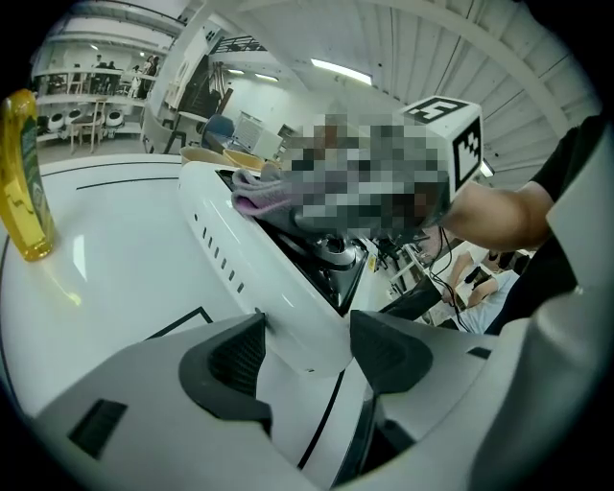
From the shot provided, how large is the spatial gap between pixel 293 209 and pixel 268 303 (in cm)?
8.0

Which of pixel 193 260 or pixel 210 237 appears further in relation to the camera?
pixel 193 260

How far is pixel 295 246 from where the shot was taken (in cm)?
14.3

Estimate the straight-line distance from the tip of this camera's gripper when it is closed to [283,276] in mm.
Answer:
39

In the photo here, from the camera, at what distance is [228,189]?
11.4cm

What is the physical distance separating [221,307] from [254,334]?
90 mm

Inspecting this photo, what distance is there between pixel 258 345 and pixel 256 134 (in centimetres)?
148.7

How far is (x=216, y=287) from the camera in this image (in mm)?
145

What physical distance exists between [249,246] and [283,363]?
13.1 centimetres

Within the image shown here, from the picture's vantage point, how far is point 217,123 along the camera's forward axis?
3.824 ft

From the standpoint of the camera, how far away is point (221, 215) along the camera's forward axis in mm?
107

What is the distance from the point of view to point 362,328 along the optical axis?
0.252ft

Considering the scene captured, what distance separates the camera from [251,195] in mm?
108

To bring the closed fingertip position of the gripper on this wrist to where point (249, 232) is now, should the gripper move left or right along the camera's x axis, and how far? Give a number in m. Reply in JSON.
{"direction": "left", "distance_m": 0.056}

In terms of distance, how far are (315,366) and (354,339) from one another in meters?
0.037

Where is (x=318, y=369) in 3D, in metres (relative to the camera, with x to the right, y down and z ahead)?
(0.009, 0.095, 0.088)

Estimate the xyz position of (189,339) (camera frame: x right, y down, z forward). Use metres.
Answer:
(-0.047, 0.038, 0.041)

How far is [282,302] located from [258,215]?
0.234 feet

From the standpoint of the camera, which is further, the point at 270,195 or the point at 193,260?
the point at 193,260

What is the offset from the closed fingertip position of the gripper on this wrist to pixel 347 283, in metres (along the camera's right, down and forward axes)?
(0.031, -0.015, 0.023)

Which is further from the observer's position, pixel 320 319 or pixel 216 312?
pixel 216 312

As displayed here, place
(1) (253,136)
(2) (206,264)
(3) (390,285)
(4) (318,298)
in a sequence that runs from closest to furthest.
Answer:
(4) (318,298), (2) (206,264), (1) (253,136), (3) (390,285)

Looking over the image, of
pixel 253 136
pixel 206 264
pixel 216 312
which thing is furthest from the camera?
pixel 253 136

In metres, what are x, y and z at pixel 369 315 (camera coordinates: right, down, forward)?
(0.037, 0.043, 0.076)

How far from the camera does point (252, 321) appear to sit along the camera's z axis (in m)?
0.073

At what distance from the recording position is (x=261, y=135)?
3.438 feet

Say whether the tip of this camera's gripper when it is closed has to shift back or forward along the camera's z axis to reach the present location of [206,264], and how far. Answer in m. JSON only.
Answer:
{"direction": "forward", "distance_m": 0.046}
